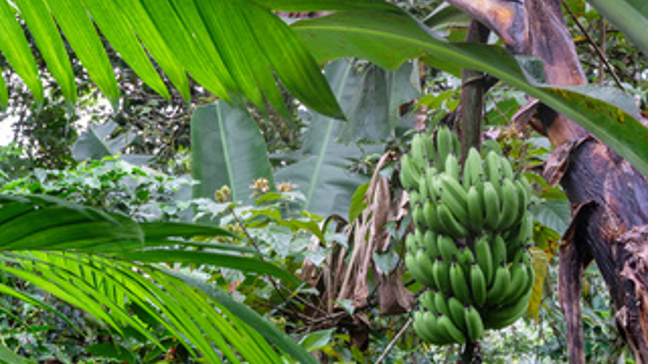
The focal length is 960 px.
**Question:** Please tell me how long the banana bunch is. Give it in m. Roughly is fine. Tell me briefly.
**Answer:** About 0.6 metres.

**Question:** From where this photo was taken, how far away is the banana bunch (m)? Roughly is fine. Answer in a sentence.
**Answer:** It's 2.8 metres away.

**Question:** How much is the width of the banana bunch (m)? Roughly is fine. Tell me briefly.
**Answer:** Looks like 0.4 metres.

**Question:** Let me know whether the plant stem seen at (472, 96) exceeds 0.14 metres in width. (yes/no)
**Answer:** no

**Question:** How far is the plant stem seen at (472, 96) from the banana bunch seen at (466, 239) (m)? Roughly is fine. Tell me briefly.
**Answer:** Best guess: 0.4 metres.

